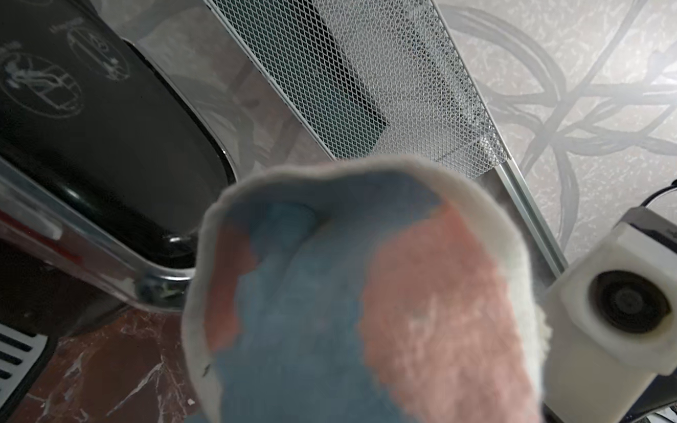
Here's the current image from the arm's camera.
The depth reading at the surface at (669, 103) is 43.4 cm.
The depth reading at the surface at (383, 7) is 39.4 cm.
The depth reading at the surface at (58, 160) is 12.1 cm.
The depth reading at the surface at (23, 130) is 11.6 cm.
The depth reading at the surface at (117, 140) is 14.1 cm.
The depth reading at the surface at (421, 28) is 39.0 cm.
